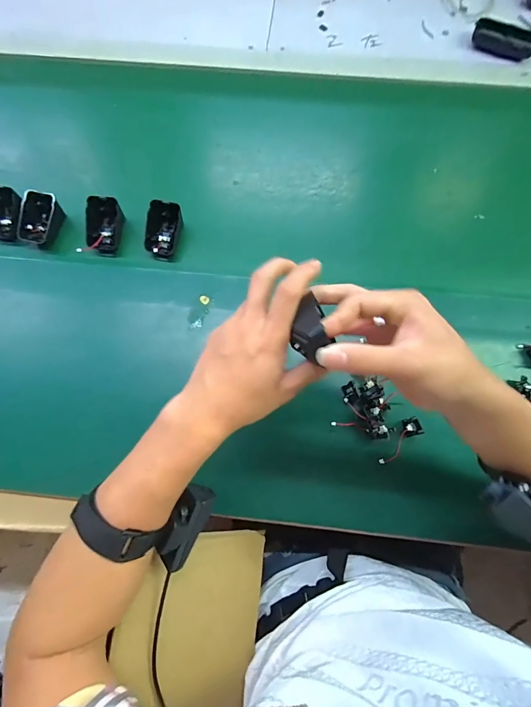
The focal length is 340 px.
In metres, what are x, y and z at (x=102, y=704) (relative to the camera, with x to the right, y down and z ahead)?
(-0.105, 0.225, 0.220)

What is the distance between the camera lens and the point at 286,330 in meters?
0.262

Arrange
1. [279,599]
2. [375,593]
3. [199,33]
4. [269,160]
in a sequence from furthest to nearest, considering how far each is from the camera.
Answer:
[199,33], [269,160], [279,599], [375,593]

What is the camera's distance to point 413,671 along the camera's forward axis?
0.924 ft

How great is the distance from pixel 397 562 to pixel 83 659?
0.380 metres

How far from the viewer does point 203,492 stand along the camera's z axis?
0.312 meters

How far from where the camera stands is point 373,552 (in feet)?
1.532

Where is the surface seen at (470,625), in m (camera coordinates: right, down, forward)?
(0.181, 0.241, 0.304)

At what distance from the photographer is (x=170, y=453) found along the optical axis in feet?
0.827

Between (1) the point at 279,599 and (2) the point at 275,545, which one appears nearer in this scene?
(1) the point at 279,599

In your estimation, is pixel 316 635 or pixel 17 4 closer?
pixel 316 635

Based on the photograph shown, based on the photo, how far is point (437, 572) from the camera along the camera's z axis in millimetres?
473

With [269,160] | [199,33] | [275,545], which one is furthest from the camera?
[199,33]

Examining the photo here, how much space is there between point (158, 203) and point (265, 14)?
0.501 metres

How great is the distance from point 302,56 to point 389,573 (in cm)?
84.1

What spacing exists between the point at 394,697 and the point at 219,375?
28.6 centimetres

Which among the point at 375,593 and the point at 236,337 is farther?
the point at 375,593

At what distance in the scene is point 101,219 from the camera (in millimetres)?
484

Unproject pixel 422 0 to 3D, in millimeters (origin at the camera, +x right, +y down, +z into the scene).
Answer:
(314, -705, 686)

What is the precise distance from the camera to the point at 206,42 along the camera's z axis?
0.624m

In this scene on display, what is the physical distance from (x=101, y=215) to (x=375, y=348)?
0.433m

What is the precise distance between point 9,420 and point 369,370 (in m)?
0.503

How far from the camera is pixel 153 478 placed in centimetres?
25.2
